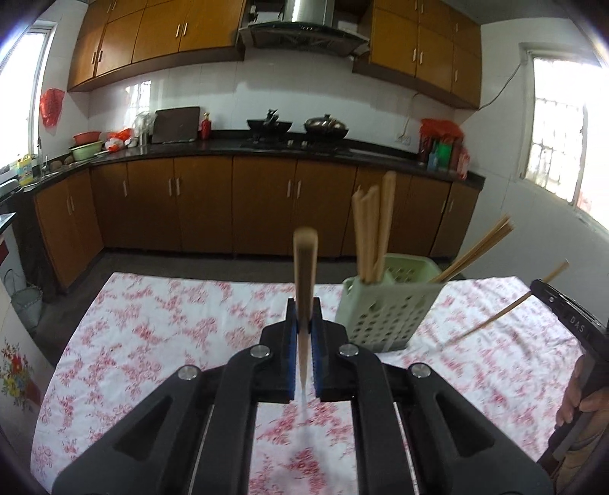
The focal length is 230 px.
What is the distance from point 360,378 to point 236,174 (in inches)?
55.11

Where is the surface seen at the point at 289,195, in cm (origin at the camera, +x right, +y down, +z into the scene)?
(-8.7, -33.0, 142.0)

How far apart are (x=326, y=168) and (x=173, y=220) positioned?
1.052m

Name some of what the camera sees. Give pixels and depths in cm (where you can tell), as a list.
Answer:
- wooden chopstick [305,259]
- floral tablecloth [152,324]: 31.3 cm
- pale green perforated utensil holder [385,308]: 27.5 cm

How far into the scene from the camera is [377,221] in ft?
0.595

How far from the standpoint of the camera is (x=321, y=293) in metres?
0.448

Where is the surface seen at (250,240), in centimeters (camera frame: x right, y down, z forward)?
(-35.6, -5.5, 154.9)

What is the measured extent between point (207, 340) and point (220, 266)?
1.293 meters

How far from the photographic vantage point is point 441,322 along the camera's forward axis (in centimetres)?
39.7

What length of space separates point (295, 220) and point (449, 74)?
176.6cm

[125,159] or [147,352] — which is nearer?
[147,352]

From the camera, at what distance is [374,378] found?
65mm

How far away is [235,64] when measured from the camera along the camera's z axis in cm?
138.4

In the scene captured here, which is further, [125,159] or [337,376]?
[125,159]

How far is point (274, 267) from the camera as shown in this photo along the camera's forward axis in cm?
160.7

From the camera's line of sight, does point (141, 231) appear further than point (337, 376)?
Yes

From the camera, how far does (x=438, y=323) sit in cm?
39.6

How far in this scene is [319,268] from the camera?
5.411 feet
